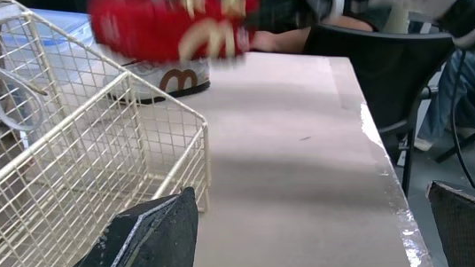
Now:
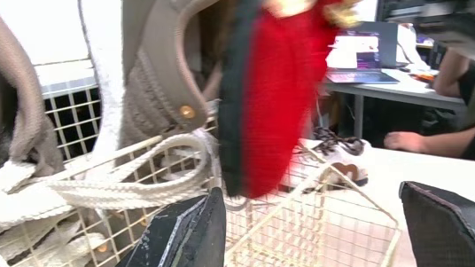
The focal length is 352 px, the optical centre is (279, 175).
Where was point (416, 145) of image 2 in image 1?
[269, 44]
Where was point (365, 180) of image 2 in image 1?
[207, 84]
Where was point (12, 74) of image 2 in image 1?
out of view
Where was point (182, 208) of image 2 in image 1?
on the gripper
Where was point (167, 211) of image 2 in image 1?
on the gripper
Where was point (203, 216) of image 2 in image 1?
on the gripper
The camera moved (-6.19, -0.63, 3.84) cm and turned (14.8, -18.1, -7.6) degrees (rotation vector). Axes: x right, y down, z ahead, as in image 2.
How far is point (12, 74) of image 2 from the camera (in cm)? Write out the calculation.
Same point in image 1: out of view, so can't triangulate
Depth ≈ 13.7 cm
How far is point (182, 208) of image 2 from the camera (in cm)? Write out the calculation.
Same point in image 1: it moves with the camera, so can't triangulate
Depth ≈ 7.8 cm
